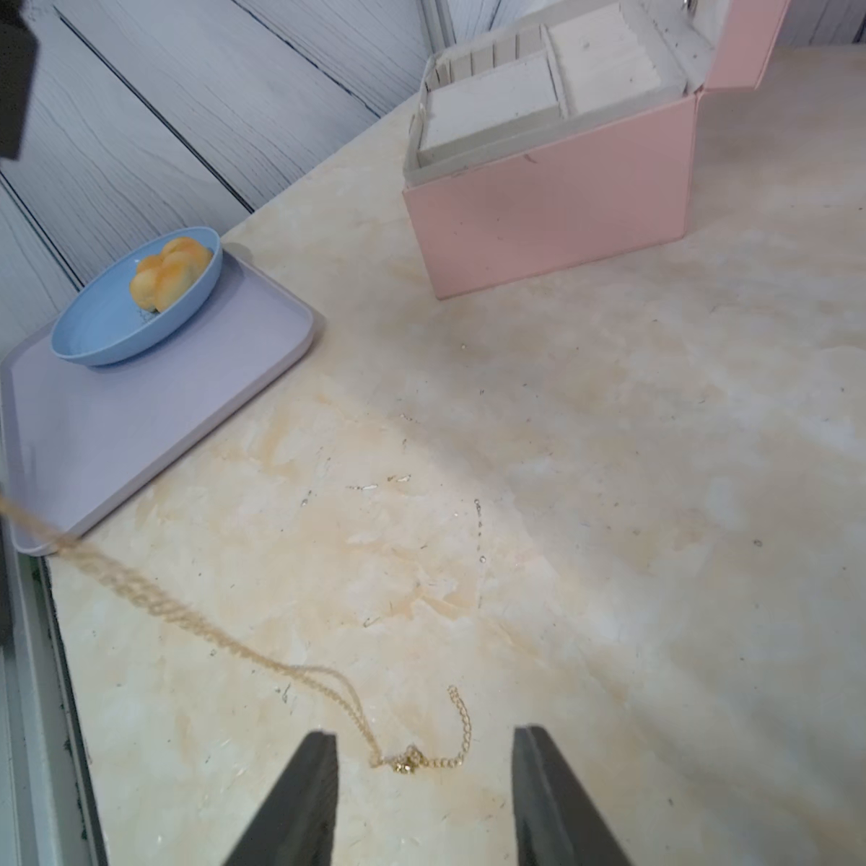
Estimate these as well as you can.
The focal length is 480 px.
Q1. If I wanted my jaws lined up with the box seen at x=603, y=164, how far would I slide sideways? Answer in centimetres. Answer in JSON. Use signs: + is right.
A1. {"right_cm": 10.3}

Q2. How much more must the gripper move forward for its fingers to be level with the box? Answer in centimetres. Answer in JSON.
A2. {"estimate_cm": 25.8}

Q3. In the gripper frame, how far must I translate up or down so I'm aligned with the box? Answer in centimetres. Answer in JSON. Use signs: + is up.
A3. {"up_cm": 10.6}

